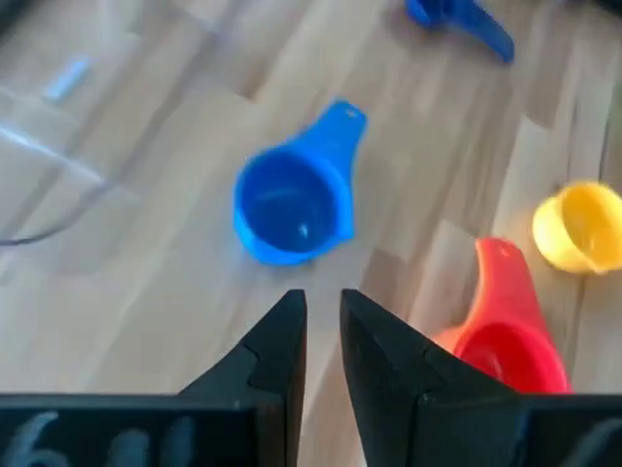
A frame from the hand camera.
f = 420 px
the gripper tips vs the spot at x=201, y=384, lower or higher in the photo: higher
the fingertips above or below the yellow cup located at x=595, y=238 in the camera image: below
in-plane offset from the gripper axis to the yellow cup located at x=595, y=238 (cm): right: 24.5; down: 6.4
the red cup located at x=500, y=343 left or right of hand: right
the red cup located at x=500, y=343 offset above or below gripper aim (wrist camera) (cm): down: 10.8
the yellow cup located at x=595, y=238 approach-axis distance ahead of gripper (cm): 23.1
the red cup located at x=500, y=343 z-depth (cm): 28.1
